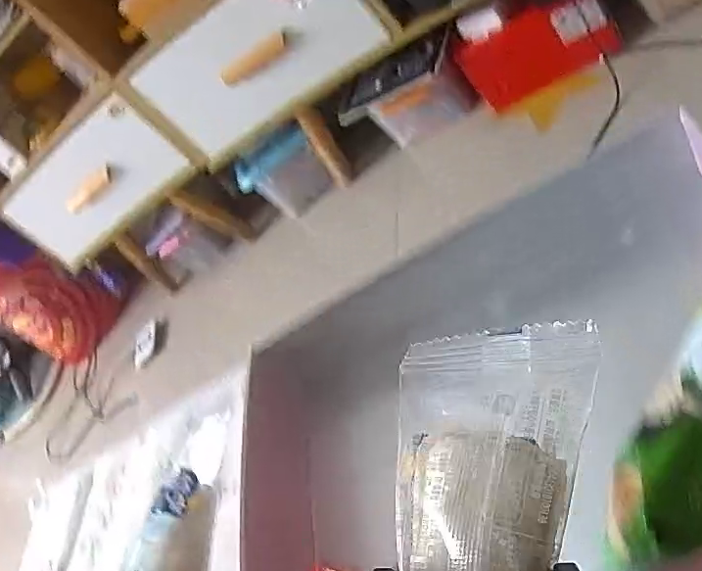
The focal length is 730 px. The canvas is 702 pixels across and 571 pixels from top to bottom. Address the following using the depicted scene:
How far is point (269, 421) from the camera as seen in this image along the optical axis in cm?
36.5

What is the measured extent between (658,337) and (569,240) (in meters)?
0.074

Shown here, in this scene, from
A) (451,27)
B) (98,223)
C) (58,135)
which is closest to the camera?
(451,27)

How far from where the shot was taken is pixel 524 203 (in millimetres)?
330

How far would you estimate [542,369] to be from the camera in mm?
139

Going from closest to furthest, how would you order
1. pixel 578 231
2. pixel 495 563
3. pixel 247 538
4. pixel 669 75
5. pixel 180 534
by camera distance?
1. pixel 495 563
2. pixel 180 534
3. pixel 247 538
4. pixel 578 231
5. pixel 669 75

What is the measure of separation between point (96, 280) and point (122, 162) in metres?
0.428

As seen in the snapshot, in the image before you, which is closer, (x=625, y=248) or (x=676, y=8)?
(x=625, y=248)

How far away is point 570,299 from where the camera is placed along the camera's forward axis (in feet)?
1.079

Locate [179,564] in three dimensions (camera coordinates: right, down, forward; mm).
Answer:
(-59, 89, 226)

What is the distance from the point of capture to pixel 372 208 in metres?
1.152

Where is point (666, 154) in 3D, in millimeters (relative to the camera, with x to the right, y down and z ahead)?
(141, -64, 310)

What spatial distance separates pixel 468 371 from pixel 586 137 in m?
0.854

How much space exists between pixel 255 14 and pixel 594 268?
805 mm

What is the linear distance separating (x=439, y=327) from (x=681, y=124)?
0.514 ft

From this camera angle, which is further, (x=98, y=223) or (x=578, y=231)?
(x=98, y=223)

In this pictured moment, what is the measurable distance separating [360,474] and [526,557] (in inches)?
9.04

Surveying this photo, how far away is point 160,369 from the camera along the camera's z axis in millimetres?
1304

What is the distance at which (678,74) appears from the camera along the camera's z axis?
0.878m

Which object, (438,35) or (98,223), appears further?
(98,223)

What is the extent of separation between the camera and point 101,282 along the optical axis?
1532 millimetres

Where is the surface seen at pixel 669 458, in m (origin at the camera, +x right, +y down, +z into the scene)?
(0.092, 0.049, 0.193)

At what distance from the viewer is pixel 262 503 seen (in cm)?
32.5
